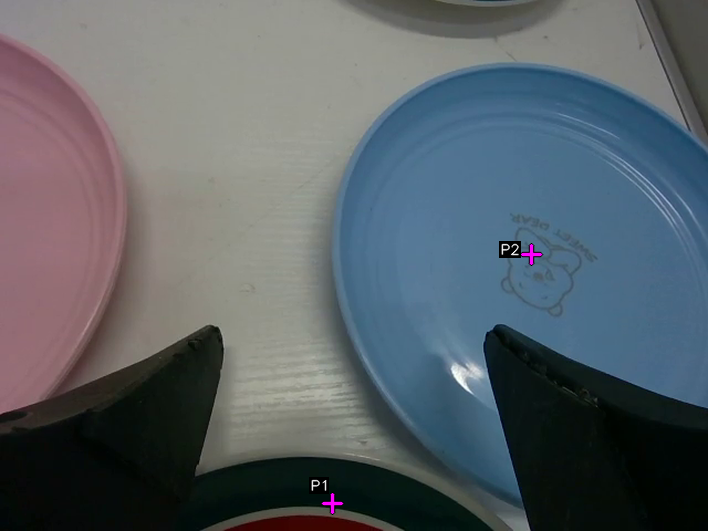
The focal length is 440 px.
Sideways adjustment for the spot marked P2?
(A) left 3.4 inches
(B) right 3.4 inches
(B) right 3.4 inches
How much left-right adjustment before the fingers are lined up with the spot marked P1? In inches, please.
Left 0.3 inches.
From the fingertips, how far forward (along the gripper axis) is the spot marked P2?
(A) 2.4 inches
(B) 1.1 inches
(A) 2.4 inches
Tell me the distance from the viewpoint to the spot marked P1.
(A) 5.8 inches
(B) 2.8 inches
(A) 5.8 inches
